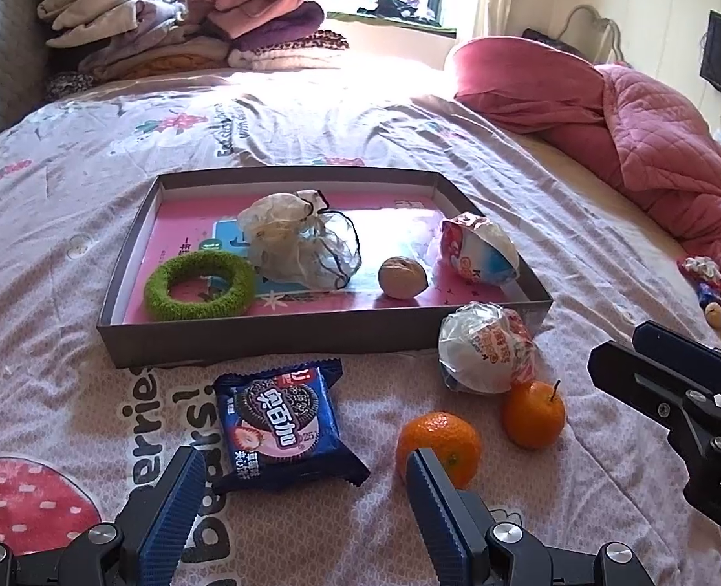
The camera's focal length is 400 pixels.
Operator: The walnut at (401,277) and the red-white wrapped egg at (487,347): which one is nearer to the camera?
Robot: red-white wrapped egg
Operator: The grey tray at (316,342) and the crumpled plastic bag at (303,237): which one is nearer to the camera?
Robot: grey tray
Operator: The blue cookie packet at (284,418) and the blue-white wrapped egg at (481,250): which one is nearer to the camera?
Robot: blue cookie packet
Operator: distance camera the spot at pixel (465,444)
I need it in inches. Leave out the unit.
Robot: 6.6
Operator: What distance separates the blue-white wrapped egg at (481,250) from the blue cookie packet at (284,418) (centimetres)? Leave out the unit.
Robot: 19.0
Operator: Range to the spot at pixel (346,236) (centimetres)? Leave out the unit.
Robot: 30.0
